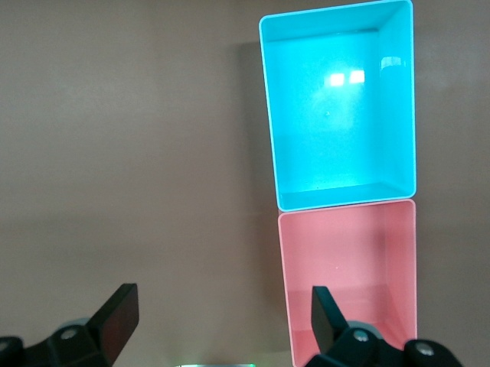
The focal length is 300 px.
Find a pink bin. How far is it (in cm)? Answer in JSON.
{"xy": [348, 284], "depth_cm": 64.7}
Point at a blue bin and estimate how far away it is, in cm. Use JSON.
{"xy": [341, 100], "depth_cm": 58.1}
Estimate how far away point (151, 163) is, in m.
0.604
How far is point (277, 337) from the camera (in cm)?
66.9
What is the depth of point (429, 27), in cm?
55.4
